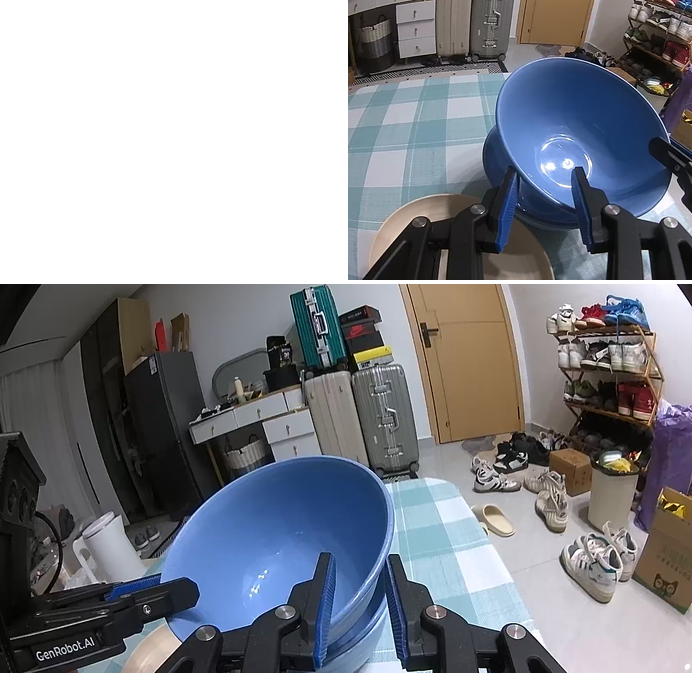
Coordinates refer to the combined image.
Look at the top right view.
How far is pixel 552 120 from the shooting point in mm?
232

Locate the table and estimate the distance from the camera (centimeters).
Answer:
(389, 124), 41.3 centimeters

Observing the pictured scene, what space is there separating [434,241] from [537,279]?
0.201 metres

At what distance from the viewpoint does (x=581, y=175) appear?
0.357 feet

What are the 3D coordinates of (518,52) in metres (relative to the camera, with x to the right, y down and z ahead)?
(-0.031, -1.082, 2.294)

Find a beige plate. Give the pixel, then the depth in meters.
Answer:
[518,277], 0.219 meters

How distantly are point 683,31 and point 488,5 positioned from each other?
179.3 cm

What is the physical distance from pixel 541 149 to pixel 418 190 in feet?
0.796

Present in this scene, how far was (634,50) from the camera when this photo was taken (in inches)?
69.33

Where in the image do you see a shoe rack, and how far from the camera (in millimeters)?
[663,21], 1144 millimeters

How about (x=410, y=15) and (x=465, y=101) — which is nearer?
(x=465, y=101)

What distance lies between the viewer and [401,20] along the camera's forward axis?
55.33 inches

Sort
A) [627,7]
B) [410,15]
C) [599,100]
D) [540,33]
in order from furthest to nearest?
[540,33] > [627,7] > [410,15] > [599,100]

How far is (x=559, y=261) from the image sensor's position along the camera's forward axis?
25.7cm

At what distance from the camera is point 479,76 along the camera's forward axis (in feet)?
2.028

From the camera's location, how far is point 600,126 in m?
0.236

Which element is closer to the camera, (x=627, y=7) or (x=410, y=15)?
(x=410, y=15)

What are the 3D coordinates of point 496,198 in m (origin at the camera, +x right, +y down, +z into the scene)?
(-0.012, 0.030, 0.097)

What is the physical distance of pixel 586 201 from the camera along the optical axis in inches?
3.37

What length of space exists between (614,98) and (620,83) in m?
0.022

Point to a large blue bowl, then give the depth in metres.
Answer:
(576,124), 0.242 metres
